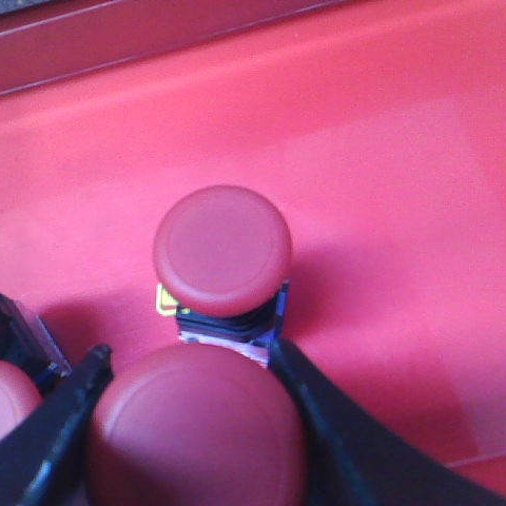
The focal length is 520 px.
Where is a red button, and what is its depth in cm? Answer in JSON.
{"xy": [222, 247], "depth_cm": 14.2}
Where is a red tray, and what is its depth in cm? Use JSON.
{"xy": [374, 116], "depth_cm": 24.1}
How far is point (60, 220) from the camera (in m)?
0.245
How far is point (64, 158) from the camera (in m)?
0.259
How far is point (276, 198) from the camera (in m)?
0.231
